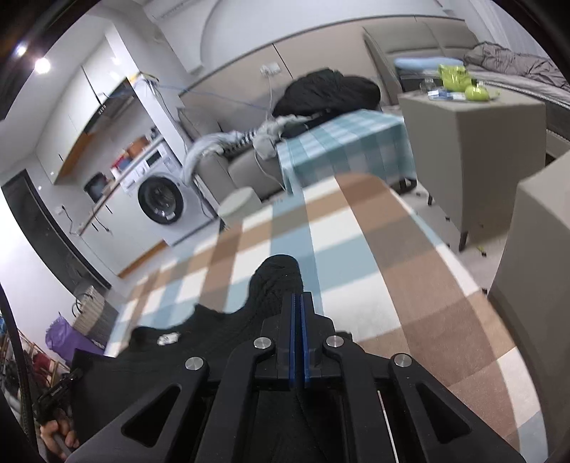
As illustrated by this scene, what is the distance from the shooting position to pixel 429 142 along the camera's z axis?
50.5 cm

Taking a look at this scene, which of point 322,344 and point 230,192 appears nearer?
point 322,344

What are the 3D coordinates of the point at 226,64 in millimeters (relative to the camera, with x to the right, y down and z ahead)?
(-705, -1850, 1554)

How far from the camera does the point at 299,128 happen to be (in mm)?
1173

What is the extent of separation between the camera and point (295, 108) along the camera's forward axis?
4.317ft

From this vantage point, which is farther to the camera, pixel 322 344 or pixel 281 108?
pixel 281 108

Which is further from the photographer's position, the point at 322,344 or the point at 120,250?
the point at 120,250

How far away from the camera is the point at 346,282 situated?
0.213 m

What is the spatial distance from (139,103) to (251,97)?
1.220 metres

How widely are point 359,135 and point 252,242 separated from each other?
688mm

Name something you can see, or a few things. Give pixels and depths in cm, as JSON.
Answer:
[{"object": "label", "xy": [169, 337], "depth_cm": 26.1}, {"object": "tablecloth", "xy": [410, 285], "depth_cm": 17.6}]

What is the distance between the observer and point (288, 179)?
85.8 cm

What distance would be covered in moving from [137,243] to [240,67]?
2106 millimetres

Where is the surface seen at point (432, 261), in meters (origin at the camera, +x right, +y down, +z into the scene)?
(0.132, 0.015, 0.180)

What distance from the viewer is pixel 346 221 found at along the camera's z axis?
28.0 cm

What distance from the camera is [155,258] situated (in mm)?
2027

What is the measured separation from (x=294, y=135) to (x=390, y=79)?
1321 mm

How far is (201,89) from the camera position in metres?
1.682
